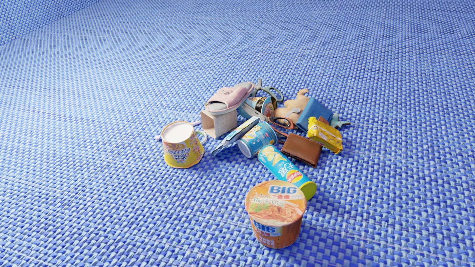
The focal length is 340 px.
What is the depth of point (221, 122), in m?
1.220
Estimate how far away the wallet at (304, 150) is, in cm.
110.8
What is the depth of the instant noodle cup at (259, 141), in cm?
114.3
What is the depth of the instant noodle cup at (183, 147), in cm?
113.8
